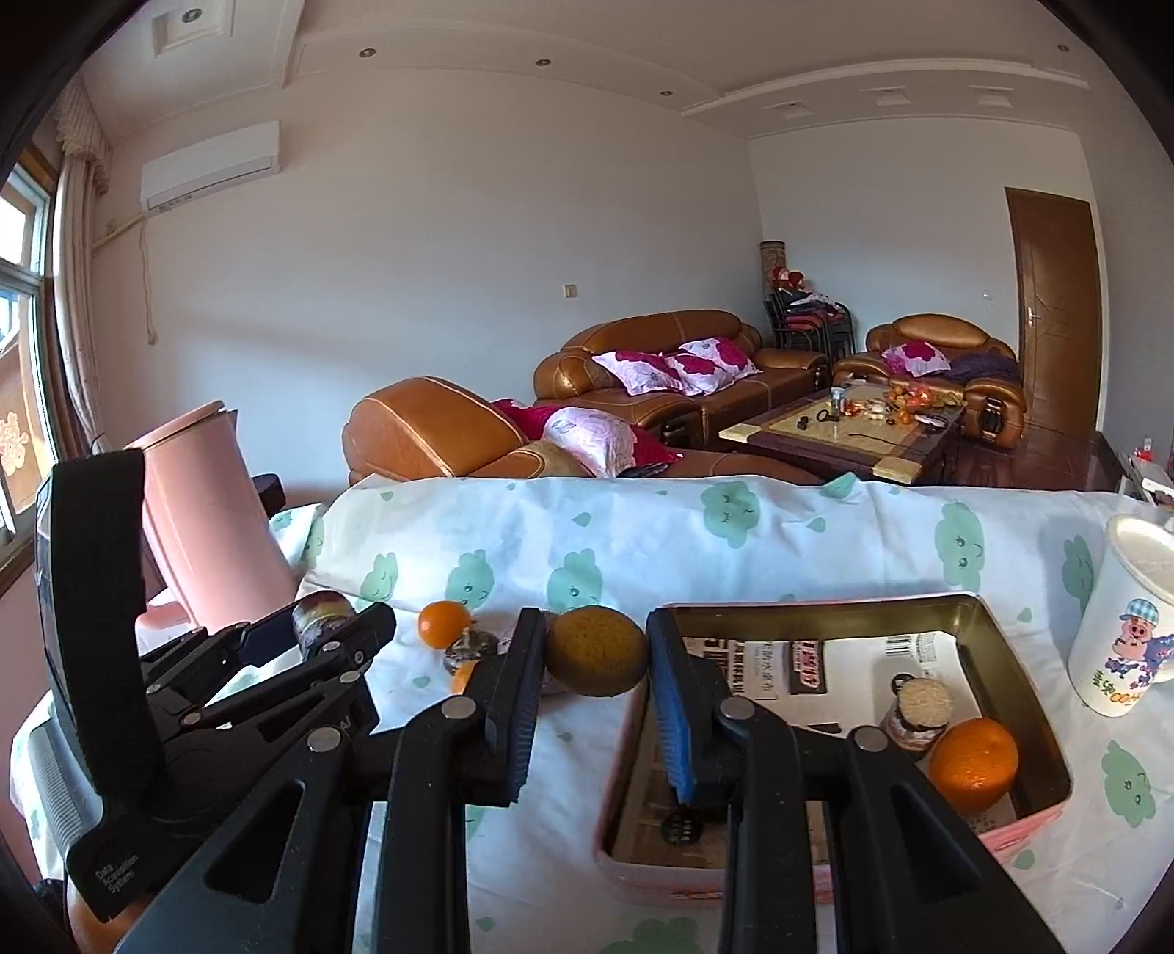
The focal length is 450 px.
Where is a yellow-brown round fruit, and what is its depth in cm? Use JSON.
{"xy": [596, 650], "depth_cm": 10.8}
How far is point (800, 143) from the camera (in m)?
3.071
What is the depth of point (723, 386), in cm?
262.9
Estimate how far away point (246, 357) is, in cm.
167.7
